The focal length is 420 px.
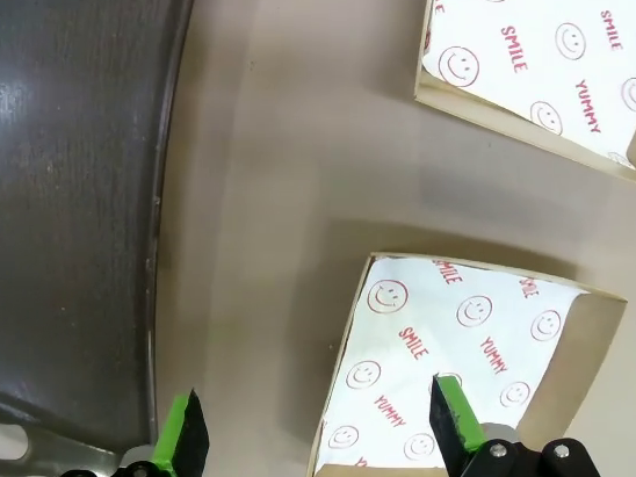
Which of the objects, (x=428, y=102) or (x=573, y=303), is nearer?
(x=428, y=102)

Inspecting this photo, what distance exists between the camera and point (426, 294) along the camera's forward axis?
7.18 inches

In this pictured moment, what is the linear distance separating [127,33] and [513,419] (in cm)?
27.3

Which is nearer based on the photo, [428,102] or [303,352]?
[428,102]

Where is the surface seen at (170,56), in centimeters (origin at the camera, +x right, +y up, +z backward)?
(-5.9, 7.4, -15.1)

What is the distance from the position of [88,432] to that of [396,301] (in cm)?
19.3

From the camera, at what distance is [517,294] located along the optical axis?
18.2 centimetres

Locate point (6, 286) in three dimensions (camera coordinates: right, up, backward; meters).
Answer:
(-0.164, -0.023, -0.178)

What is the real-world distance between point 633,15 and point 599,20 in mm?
24

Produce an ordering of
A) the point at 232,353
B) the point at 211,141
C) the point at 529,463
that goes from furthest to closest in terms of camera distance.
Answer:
the point at 232,353 > the point at 211,141 > the point at 529,463

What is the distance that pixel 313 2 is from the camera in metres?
0.154

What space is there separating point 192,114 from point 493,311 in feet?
0.533

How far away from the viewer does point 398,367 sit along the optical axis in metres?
0.198

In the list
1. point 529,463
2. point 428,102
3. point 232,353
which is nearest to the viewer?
point 529,463

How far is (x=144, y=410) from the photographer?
19.9 cm

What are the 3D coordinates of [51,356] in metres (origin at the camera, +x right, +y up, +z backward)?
(-0.145, -0.062, -0.190)

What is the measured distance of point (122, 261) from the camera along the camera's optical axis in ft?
0.574

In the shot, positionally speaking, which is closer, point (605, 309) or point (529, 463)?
point (529, 463)

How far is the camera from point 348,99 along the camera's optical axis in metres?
0.166

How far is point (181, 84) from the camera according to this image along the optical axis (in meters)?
0.161

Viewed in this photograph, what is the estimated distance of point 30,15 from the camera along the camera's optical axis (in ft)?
0.471

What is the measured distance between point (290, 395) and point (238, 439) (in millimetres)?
44

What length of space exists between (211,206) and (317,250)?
5.0cm
